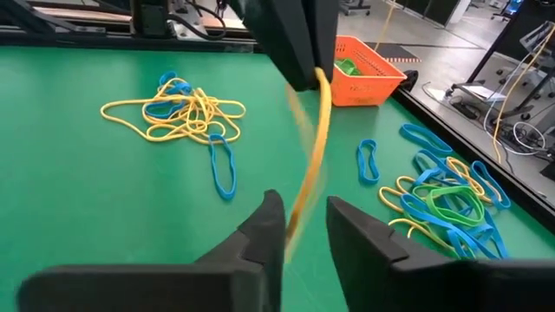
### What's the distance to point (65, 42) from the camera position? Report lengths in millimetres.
Close to 377 mm.

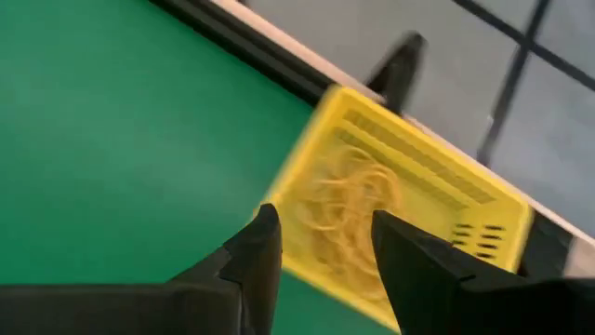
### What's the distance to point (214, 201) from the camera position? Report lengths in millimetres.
Close to 212 mm.

